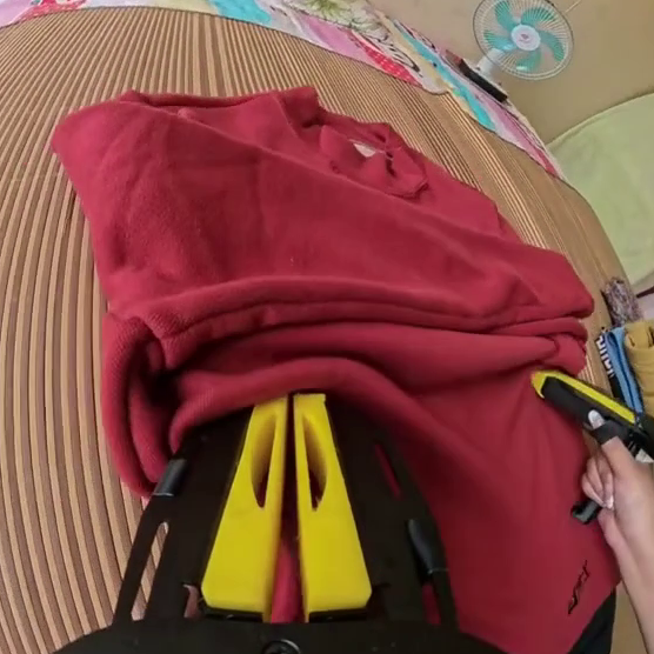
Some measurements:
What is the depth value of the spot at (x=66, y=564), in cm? 9.5
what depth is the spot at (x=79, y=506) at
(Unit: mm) 112
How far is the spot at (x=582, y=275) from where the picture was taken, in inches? 25.4
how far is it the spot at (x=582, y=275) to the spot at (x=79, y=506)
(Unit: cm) 91.0
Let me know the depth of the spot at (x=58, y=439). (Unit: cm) 12.2
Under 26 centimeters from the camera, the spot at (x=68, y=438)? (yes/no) Yes.
